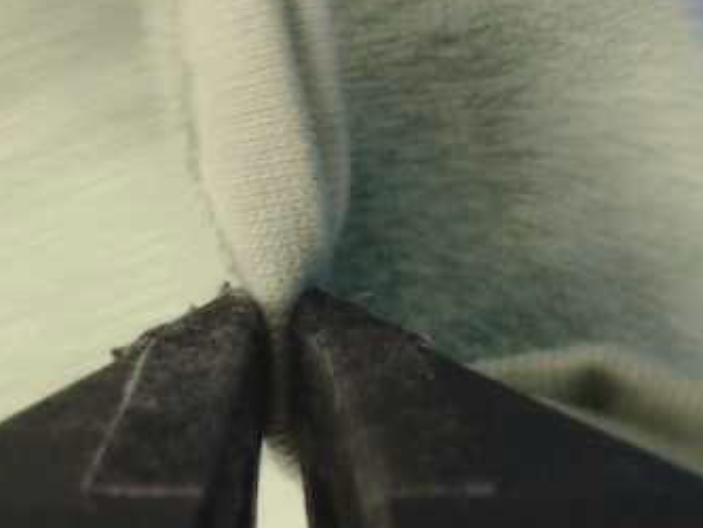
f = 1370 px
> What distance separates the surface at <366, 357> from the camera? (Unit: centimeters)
12cm
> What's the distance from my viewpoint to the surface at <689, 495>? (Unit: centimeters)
9cm
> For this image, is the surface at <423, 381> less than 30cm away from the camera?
Yes
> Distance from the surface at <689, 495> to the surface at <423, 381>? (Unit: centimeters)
3cm
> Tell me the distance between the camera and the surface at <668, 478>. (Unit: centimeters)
9cm
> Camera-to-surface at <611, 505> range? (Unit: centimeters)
9cm
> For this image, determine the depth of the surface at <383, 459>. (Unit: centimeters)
10cm
